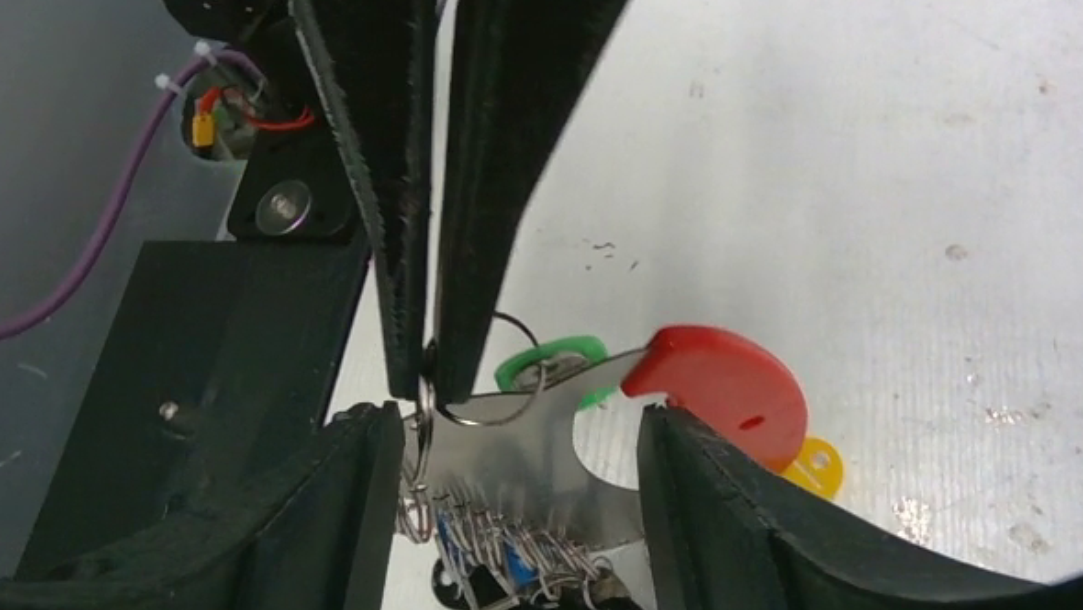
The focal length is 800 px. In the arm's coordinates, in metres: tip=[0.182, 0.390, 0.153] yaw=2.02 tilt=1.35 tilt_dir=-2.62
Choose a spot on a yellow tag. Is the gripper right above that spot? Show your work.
Yellow tag: pixel (821, 456)
Spot straight below the gripper: (534, 444)
Error right in the picture ≈ 0.061 m
Error up in the picture ≈ 0.030 m
Picture right, in the arm's axes = (cos(yaw), sin(yaw)) = (cos(2.02), sin(2.02)) = (-0.434, 0.901)
Picture up, in the arm's axes = (-sin(yaw), cos(yaw)) = (-0.901, -0.434)
Move = error right * picture right + error up * picture up = 0.061 * (-0.434, 0.901) + 0.030 * (-0.901, -0.434) = (-0.054, 0.042) m
Target = tip + move = (0.182, 0.390) + (-0.054, 0.042) = (0.128, 0.432) m
Distance to move = sqrt((-0.054)^2 + 0.042^2) = 0.068 m
Lined up (within 0.02 m)? 0.068 >= 0.02, so no
